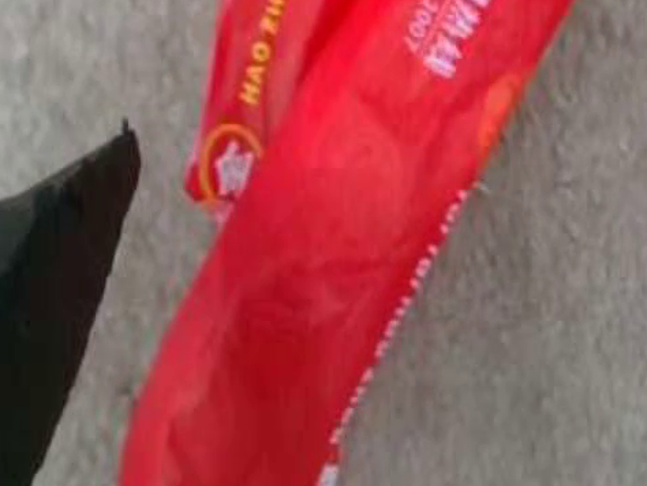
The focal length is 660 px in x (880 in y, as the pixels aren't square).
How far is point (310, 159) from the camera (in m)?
0.153
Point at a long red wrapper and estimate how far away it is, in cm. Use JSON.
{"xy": [358, 212], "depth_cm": 15.0}
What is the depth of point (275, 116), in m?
0.167
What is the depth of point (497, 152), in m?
0.187
